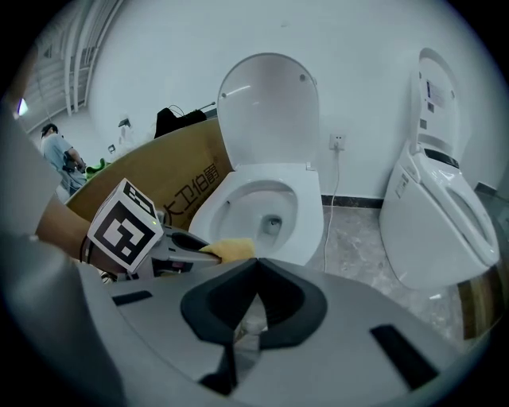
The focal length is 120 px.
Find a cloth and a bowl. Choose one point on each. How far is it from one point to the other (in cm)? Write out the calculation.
Cloth: at (230, 250), depth ≈ 19.8 cm
Bowl: at (259, 206), depth ≈ 53.4 cm
Gap across the image ≈ 8.6 cm
Depth gap = 53.4 − 19.8 = 33.6 cm
Straight-line distance = √(gap across the image² + depth gap²) = √(8.6² + 33.6²) = 34.7 cm
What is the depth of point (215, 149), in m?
0.544
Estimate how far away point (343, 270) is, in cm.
46.7
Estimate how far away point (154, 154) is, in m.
0.288
